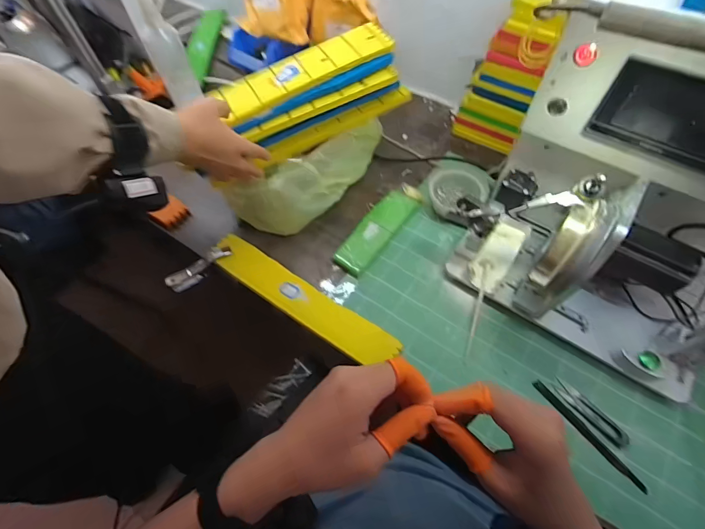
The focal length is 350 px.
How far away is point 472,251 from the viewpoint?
549mm

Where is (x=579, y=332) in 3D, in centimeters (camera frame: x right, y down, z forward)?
(31.7, 9.5, 49.5)

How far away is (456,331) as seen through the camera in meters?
0.52

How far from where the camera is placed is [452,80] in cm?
73.3

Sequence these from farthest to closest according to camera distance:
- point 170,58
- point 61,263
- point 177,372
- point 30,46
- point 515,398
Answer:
point 177,372 > point 61,263 > point 30,46 > point 170,58 > point 515,398

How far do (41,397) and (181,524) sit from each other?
32.46 inches

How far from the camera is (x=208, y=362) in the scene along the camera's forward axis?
3.942ft

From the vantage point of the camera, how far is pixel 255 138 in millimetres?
509

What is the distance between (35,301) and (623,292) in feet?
3.96

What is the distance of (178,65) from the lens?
683 mm

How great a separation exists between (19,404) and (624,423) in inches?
45.86

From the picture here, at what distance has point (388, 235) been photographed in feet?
1.97

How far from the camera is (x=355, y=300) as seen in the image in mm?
560

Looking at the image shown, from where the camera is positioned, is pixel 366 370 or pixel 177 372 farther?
pixel 177 372

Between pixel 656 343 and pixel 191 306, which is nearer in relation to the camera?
pixel 656 343

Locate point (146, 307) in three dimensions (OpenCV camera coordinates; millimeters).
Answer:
(-645, 134, 1107)

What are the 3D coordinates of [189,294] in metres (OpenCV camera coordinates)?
(-0.551, 0.102, 1.196)

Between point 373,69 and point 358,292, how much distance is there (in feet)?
1.11

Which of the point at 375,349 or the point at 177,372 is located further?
the point at 177,372

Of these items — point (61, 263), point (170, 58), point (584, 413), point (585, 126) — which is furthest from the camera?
point (61, 263)

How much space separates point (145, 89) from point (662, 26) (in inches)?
36.14

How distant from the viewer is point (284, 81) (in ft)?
1.66

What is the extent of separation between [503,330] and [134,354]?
1.06m
